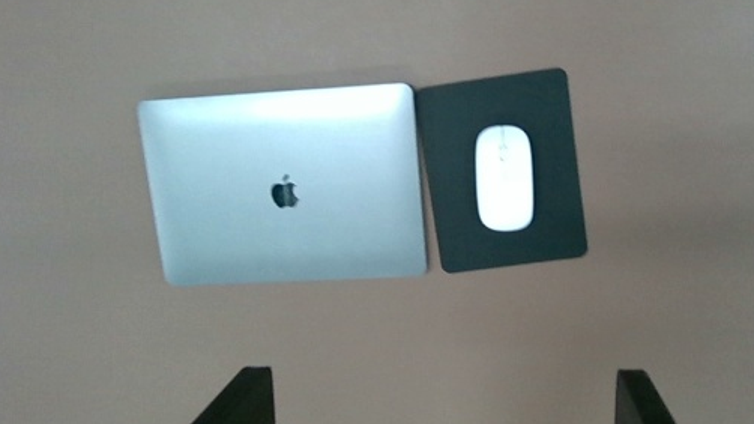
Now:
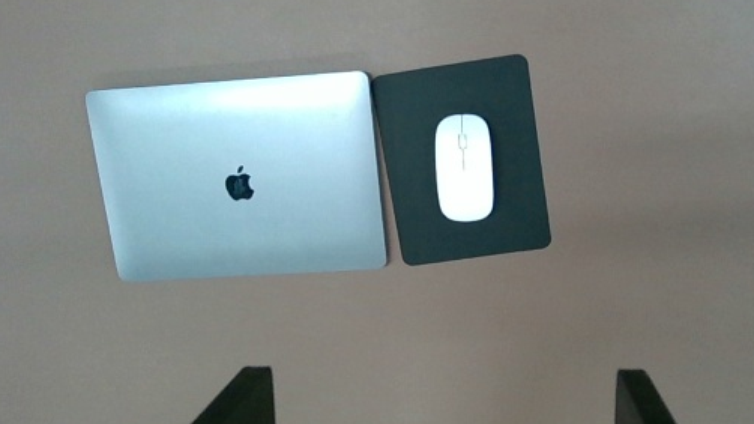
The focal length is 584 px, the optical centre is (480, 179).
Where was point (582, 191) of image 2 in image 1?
[618, 202]
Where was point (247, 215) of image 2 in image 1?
[291, 223]
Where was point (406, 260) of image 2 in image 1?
[445, 268]
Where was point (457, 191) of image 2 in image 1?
[496, 201]
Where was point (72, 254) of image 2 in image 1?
[121, 259]
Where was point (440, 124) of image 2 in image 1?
[481, 135]
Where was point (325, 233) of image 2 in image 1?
[366, 241]
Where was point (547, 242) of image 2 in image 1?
[583, 251]
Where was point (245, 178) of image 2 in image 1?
[290, 186]
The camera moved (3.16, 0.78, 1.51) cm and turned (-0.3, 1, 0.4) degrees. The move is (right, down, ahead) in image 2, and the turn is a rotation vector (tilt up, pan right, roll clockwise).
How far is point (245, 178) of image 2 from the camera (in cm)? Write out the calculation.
Match in image 1: (290, 186)
Lens distortion: small
With the camera's turn undone = (290, 186) rotated by (0.3, -1, -0.4) degrees = (279, 184)
Parallax in x = 279 − 245 = 34 px
Pixels from centre = 279 − 480 = -201 px
Depth = (focal length × move right − pixels from centre × move ahead) / parallax = (584 × 3.16 − (-201) × 1.51) / 34 = (1845.44 − (-303.51)) / 34 = 2148.95 / 34 = 63.2 cm
